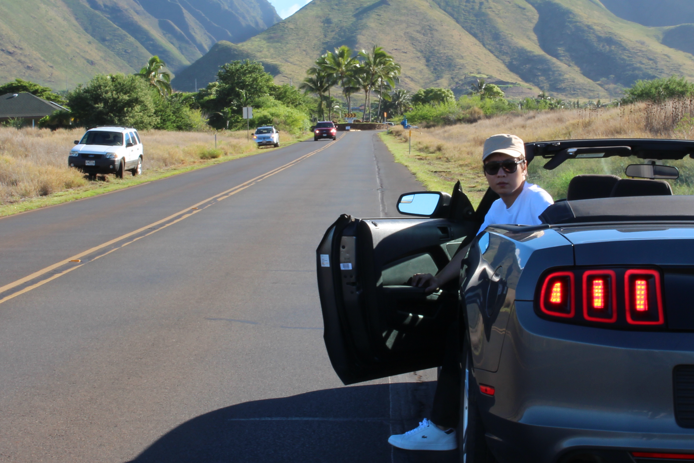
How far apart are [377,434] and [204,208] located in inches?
566

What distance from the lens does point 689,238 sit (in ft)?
10.1

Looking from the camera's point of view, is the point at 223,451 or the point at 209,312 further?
the point at 209,312

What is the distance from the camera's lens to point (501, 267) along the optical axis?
3479mm

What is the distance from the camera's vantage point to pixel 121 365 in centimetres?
651

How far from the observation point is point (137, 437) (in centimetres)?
501

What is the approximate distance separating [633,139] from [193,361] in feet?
11.7

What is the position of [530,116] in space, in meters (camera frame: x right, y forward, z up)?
(12.86, 60.64, 8.07)

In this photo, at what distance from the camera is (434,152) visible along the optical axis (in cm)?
4564

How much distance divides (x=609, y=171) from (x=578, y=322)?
16.3 m

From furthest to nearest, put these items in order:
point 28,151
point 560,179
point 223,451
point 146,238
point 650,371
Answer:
point 28,151 → point 560,179 → point 146,238 → point 223,451 → point 650,371

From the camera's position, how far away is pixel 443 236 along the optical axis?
5.55 m

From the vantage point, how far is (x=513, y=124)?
5173 cm

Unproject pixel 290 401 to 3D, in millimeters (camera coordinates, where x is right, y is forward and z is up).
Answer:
(-354, 5699, -1075)

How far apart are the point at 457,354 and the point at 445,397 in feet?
1.00

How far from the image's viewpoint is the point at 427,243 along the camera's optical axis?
5500 millimetres

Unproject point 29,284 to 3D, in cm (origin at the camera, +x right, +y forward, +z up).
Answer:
(-348, 997, -57)

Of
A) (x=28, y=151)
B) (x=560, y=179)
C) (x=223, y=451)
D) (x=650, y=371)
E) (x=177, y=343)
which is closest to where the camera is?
(x=650, y=371)

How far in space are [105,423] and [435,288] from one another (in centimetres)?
209

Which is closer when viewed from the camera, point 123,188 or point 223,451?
point 223,451

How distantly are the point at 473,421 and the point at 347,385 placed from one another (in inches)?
86.6

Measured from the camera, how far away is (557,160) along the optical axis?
5404 mm

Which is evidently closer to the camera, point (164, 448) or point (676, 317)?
point (676, 317)
